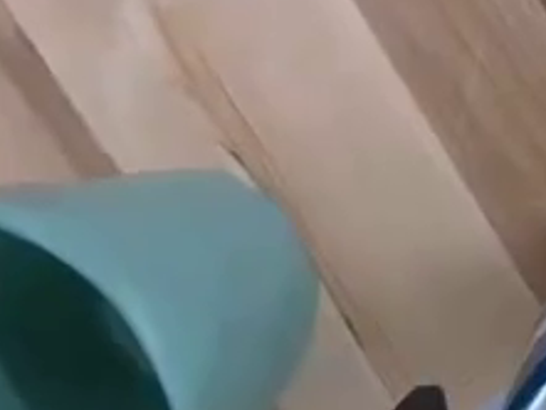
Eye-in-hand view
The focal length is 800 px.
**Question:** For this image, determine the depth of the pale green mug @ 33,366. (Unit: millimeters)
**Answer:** 227

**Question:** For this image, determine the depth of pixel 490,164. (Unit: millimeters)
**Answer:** 210

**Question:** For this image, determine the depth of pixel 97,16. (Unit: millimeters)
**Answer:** 247

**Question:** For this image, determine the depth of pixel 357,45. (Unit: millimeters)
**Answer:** 219

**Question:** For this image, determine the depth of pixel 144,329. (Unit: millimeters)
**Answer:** 145

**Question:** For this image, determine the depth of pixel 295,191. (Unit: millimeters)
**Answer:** 234

